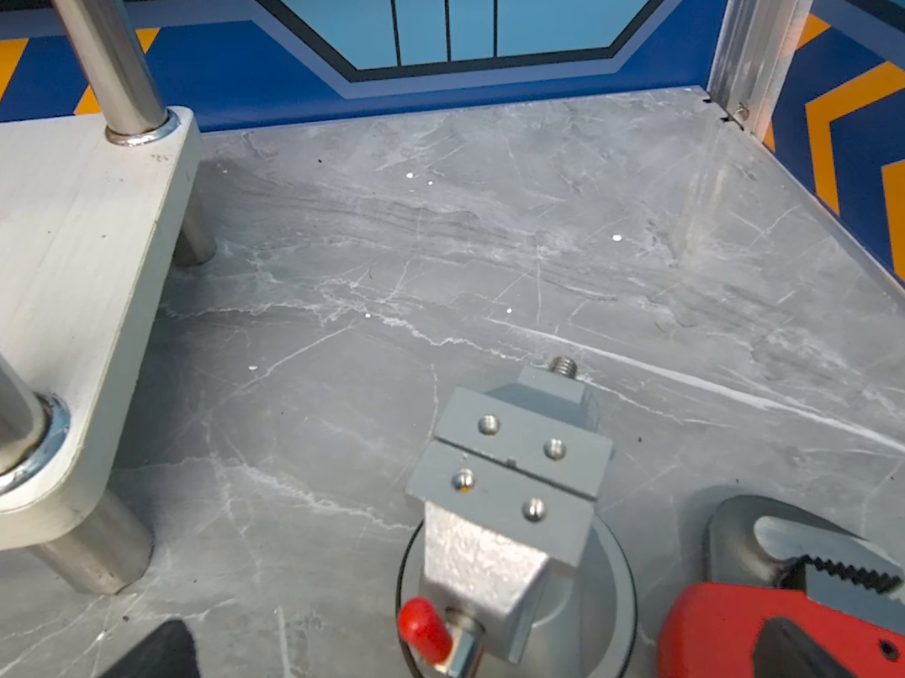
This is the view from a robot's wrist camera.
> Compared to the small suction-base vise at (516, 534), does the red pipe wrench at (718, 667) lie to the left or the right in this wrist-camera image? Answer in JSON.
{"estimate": "right"}
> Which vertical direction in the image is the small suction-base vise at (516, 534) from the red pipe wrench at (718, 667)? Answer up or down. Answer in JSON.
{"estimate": "up"}
